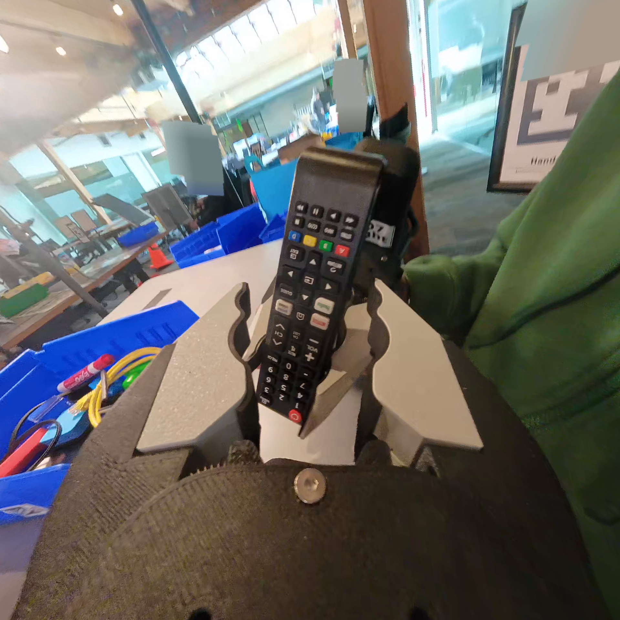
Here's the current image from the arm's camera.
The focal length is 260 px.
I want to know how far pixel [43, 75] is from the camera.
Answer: ~425.0 centimetres.
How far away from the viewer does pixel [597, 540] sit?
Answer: ~14.9 centimetres.
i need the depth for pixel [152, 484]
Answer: ~5.4 centimetres.
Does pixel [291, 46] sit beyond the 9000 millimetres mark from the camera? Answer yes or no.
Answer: No.
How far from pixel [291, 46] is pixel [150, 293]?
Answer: ~624.6 centimetres.
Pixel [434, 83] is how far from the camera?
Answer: ~421.1 centimetres.
